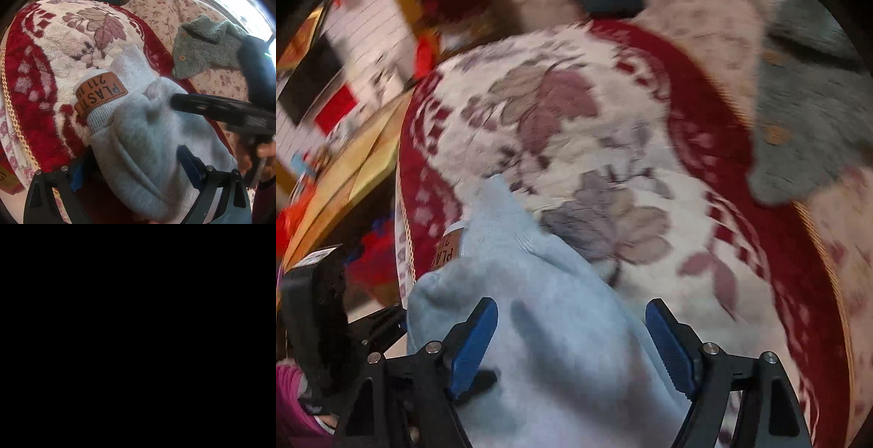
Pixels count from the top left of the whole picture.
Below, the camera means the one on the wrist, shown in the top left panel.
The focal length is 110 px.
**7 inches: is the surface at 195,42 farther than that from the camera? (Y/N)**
Y

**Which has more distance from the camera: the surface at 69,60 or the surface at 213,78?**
the surface at 213,78

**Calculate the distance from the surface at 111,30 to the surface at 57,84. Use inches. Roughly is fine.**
7 inches

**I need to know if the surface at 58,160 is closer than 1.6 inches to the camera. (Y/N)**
N

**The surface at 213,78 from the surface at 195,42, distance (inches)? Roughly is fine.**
7 inches

